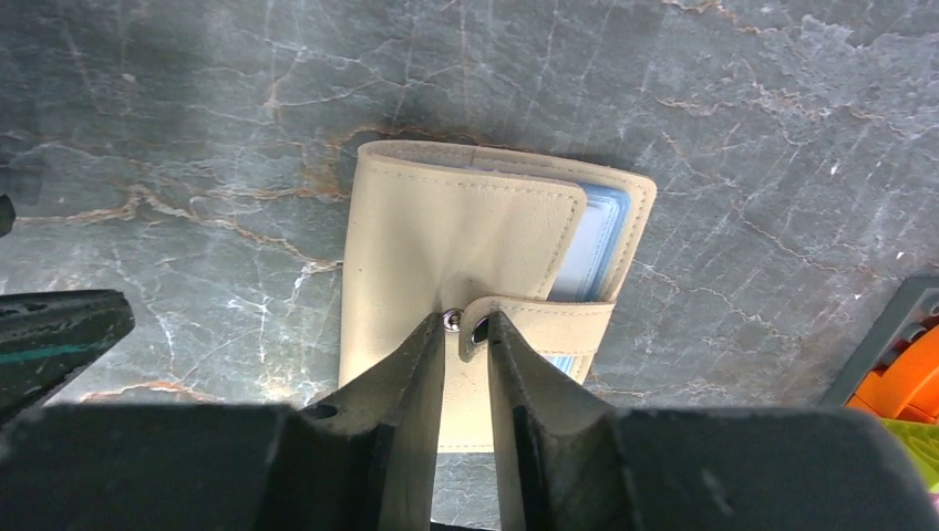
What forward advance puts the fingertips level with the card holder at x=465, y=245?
11 mm
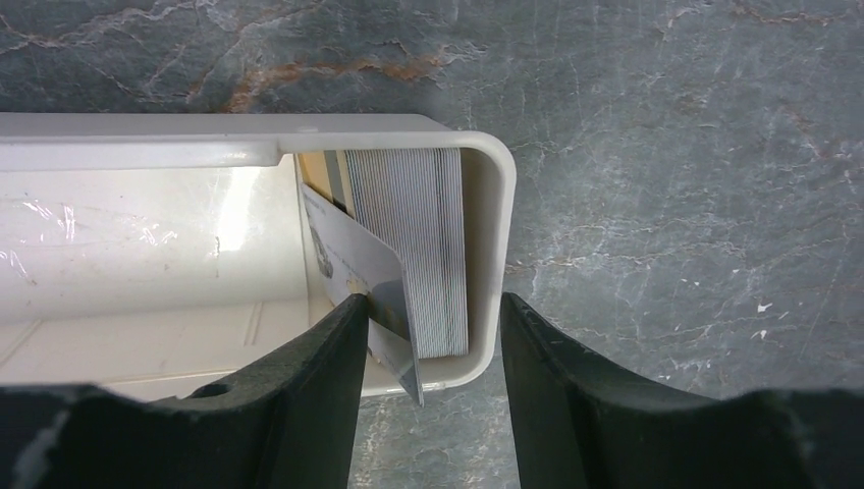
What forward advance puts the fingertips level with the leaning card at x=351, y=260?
12 mm
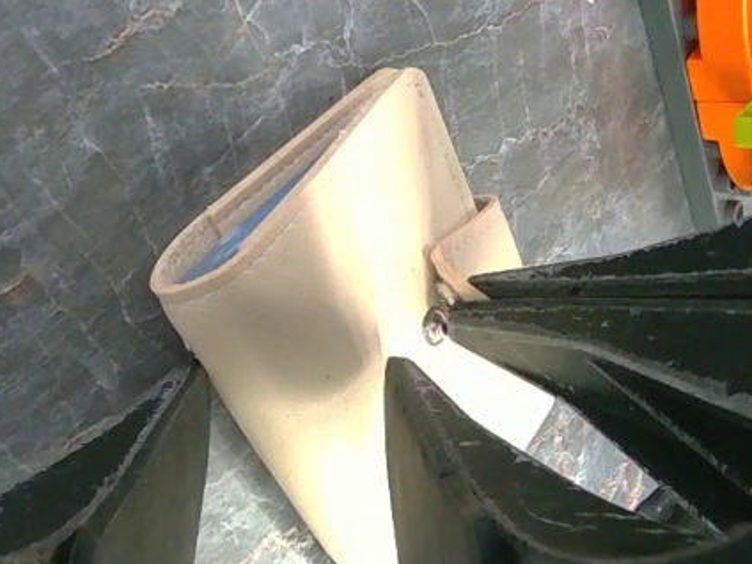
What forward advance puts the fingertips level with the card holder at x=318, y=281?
11 mm
